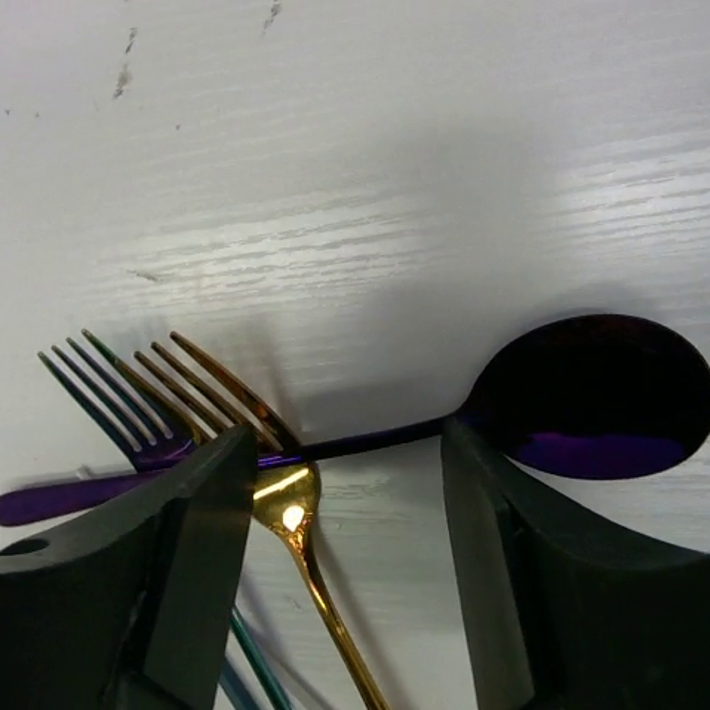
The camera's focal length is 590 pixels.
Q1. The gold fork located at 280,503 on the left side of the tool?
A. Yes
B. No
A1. A

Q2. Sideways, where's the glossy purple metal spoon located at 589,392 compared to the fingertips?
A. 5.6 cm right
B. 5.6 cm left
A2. A

